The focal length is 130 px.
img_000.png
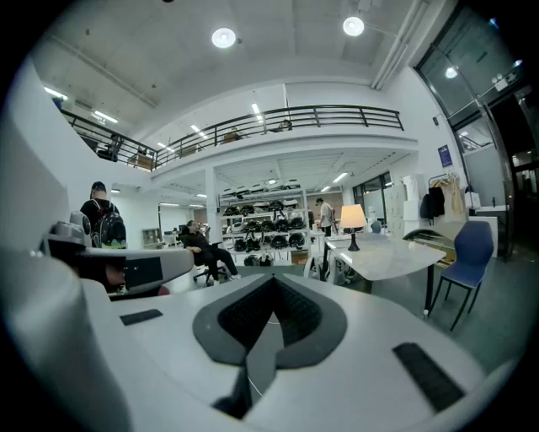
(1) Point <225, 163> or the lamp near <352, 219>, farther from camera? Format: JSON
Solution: {"result": "point <225, 163>"}
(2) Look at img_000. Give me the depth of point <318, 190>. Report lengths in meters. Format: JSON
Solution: {"result_m": 6.70}
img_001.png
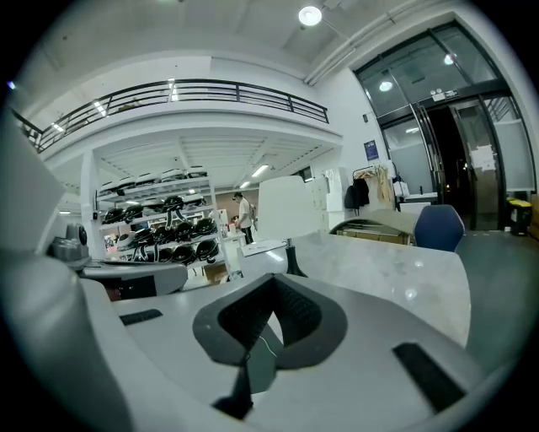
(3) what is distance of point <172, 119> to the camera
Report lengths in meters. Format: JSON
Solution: {"result_m": 1.36}
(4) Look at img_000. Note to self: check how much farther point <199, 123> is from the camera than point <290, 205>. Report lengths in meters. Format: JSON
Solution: {"result_m": 2.20}
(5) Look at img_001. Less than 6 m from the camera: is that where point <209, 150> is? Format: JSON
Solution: {"result": true}
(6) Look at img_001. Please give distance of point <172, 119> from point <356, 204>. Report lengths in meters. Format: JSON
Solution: {"result_m": 3.88}
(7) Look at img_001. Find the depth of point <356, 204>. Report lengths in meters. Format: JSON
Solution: {"result_m": 2.68}
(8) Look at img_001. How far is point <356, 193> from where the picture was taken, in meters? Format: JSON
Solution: {"result_m": 2.68}
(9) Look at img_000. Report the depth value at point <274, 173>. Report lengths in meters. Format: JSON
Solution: {"result_m": 4.45}
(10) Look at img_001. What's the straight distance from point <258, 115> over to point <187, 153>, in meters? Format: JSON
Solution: {"result_m": 1.96}
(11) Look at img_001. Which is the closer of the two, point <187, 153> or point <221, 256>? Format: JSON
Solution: {"result": "point <221, 256>"}
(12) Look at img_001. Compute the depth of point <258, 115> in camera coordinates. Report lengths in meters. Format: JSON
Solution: {"result_m": 1.95}
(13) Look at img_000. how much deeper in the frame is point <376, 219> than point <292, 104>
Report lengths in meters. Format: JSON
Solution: {"result_m": 1.59}
